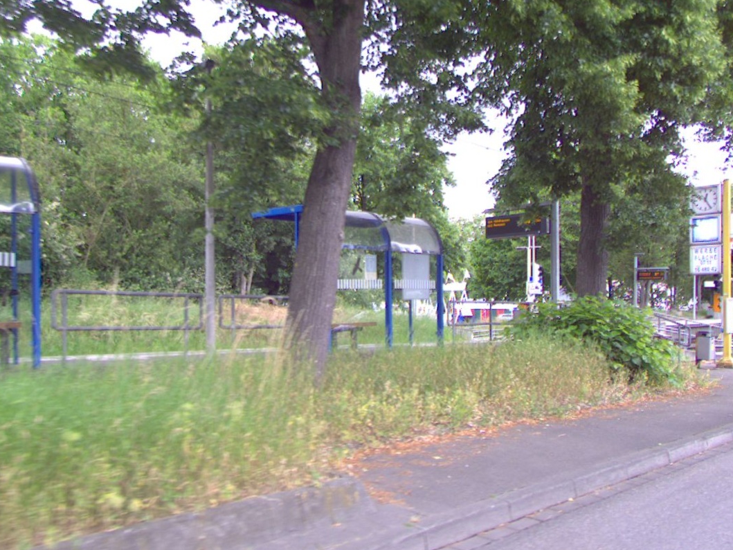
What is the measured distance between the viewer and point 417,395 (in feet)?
26.1

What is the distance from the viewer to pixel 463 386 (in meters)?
8.95

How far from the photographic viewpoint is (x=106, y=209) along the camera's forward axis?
21715 millimetres

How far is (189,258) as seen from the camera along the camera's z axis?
79.8 ft

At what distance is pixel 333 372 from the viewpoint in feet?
24.8

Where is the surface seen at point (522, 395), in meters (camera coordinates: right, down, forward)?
(1.95, 1.48, 9.00)

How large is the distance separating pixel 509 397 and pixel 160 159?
16050 mm

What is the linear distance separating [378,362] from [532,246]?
3234cm

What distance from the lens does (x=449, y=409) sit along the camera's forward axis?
8057 millimetres

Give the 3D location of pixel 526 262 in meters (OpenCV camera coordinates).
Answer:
(10.08, -0.72, 45.72)

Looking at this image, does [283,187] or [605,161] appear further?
[605,161]

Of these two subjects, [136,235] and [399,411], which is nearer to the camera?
[399,411]

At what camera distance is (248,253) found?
83.6ft

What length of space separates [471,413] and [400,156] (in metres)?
3.34

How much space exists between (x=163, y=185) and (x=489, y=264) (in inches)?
1141

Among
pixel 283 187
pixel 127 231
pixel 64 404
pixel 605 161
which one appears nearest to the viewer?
pixel 64 404

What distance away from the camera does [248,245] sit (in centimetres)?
2544

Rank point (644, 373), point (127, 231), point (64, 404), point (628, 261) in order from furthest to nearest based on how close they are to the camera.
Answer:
1. point (628, 261)
2. point (127, 231)
3. point (644, 373)
4. point (64, 404)

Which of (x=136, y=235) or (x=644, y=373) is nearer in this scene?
(x=644, y=373)

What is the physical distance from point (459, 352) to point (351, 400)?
2350mm

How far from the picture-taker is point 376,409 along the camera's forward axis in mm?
7290

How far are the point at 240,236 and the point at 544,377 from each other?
672 inches

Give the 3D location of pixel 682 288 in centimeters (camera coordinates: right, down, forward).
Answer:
(3058, 138, 7156)
